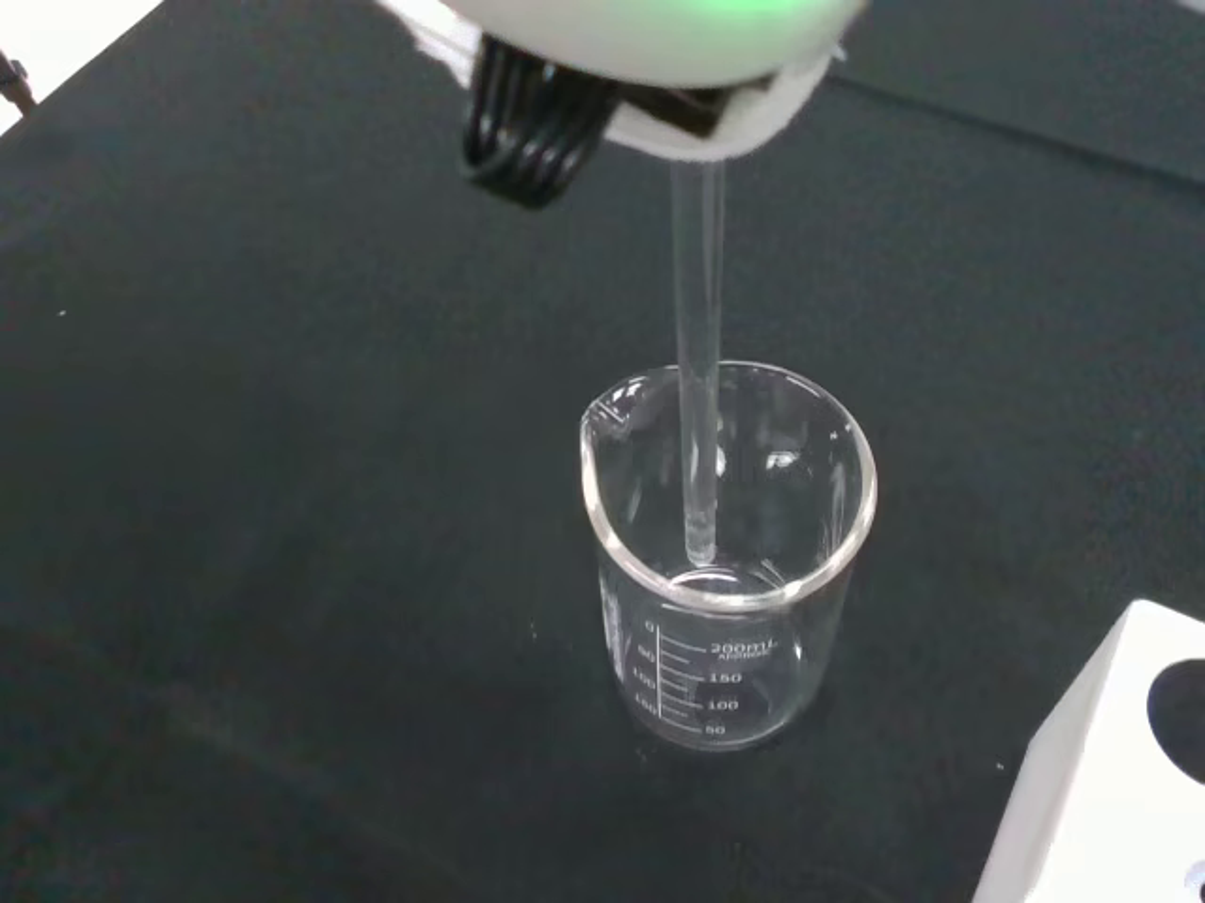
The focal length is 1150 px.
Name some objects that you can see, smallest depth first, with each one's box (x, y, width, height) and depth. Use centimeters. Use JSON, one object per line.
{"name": "white box with holes", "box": [973, 602, 232, 301], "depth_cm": 23.1}
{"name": "clear glass beaker", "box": [580, 361, 297, 390], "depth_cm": 27.1}

